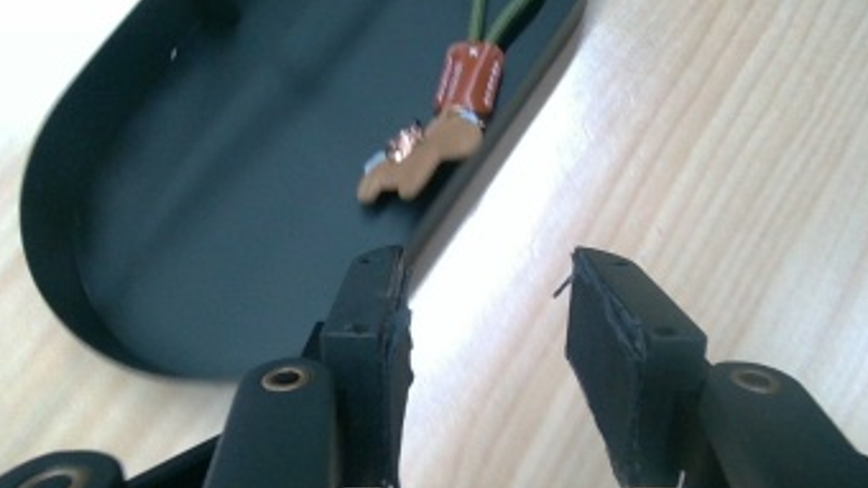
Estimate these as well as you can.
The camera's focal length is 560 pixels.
Q1. the red-brown tag how wide
A: 12 mm B: 24 mm C: 51 mm D: 105 mm
A1. B

